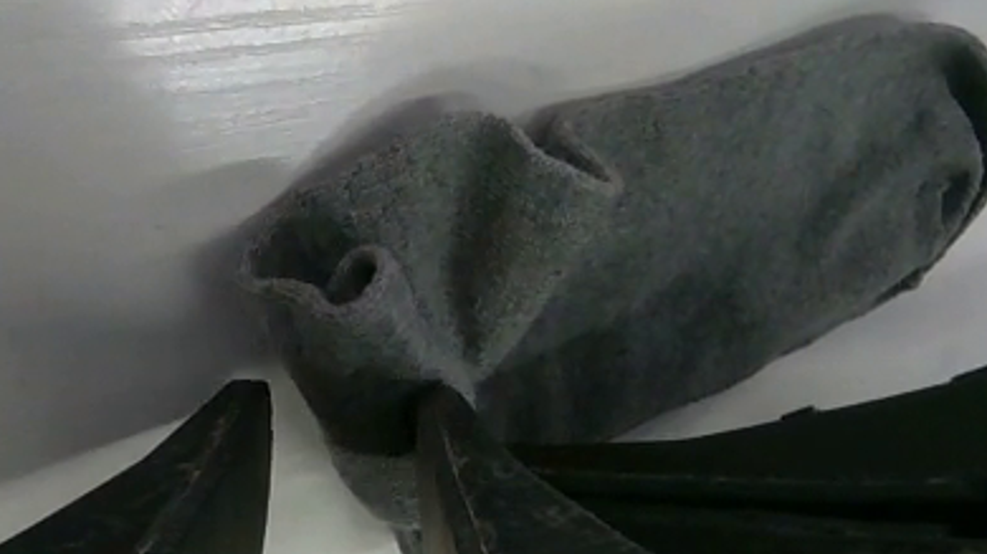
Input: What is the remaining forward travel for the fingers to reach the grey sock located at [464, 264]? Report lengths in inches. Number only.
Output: 0.9
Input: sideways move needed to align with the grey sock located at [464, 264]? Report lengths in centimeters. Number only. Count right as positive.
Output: 2.0
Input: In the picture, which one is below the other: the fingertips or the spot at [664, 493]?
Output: the spot at [664, 493]
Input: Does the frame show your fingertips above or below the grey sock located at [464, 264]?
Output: below
